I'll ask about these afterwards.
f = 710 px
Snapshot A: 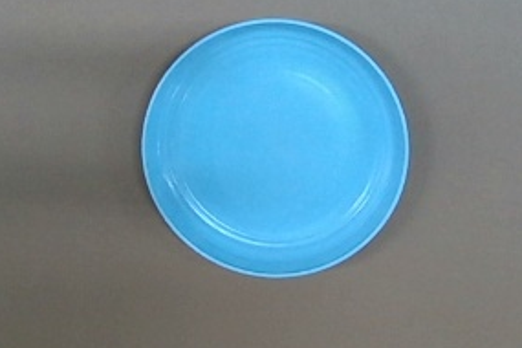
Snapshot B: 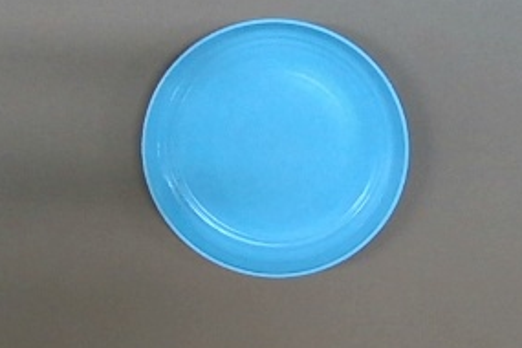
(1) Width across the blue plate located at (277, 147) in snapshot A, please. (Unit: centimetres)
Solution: ~19.8 centimeters
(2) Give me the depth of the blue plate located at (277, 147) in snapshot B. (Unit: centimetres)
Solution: ~54.4 centimeters
